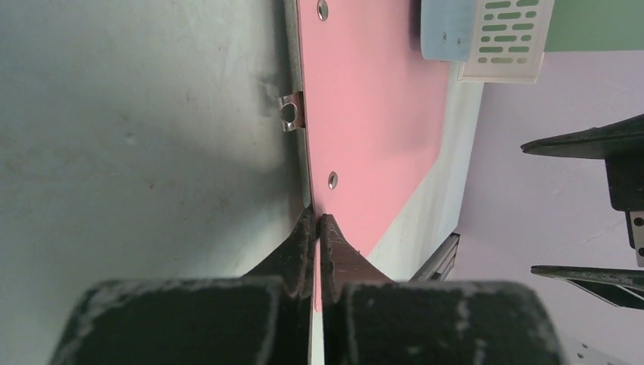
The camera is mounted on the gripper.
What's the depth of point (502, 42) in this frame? 15 in.
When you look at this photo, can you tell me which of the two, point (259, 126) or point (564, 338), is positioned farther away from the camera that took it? Point (564, 338).
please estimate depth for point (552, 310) 26 in.
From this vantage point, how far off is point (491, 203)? 28 in.
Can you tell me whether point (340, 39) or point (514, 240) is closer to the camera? Point (340, 39).
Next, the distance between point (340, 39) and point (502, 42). 13 in.
